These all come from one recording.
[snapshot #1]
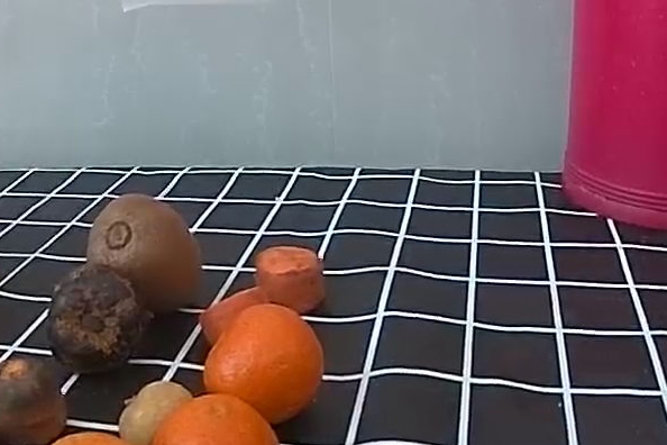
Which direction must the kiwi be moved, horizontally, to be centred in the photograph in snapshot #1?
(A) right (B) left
A
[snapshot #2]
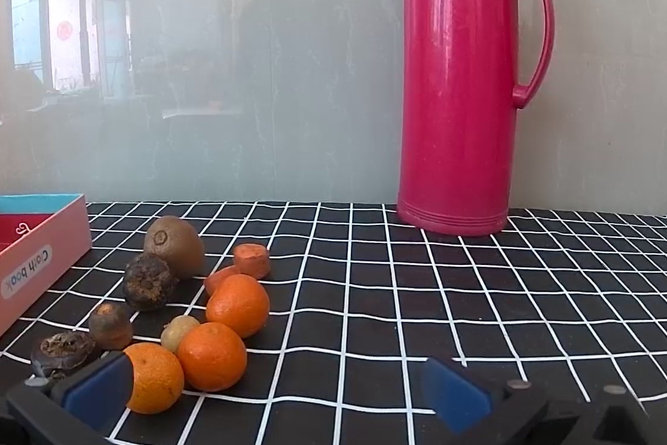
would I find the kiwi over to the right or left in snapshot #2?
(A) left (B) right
A
